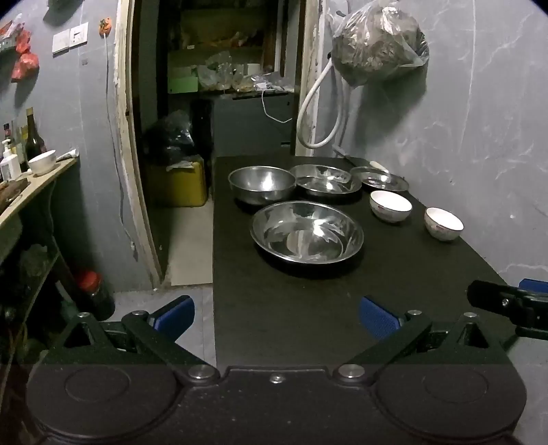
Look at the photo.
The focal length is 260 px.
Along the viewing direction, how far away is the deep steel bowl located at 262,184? 51.3 cm
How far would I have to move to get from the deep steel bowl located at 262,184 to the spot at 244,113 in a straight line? 90.9 cm
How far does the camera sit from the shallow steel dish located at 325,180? 59.2 cm
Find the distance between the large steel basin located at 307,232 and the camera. 40.0 cm
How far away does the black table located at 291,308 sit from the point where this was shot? 28.4 cm
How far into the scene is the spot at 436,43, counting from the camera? 38.3 cm
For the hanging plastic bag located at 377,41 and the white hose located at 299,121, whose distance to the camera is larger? The white hose
